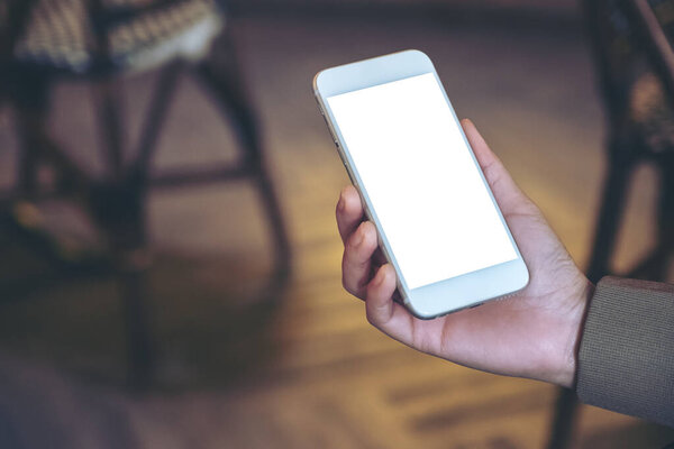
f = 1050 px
What's the grasp width for the white smartphone @ <419, 183>?
I'd estimate 2.3 in.
Length of the white smartphone @ <419, 183> (longest side)?
Best guess, 5.2 in.
